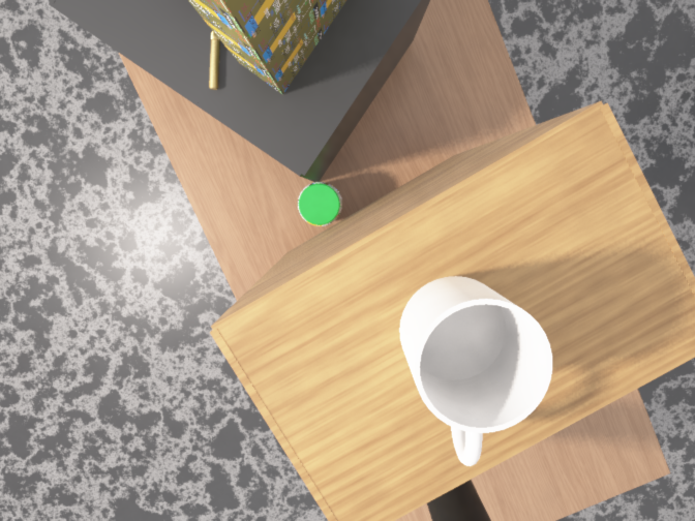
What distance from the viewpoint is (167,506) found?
1.781m

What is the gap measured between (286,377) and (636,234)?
277 millimetres

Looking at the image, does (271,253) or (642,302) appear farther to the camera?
(271,253)

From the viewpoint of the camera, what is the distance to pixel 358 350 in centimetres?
39.4

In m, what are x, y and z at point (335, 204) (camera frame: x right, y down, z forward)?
(-0.018, -0.084, 0.790)

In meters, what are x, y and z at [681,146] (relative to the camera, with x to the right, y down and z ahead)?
(1.036, -0.355, 1.638)

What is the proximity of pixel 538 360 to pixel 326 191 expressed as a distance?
51.5 cm

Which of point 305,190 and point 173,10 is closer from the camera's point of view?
point 173,10

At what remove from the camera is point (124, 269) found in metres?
1.682

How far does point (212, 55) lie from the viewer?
568mm

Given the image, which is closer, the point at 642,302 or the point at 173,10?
the point at 642,302

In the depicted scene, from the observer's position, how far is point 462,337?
0.389m

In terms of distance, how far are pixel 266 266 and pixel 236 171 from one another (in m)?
0.168

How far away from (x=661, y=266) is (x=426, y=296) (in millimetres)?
180

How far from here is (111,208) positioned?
5.442 feet

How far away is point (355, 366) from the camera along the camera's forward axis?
1.297 feet

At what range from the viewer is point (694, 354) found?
395mm
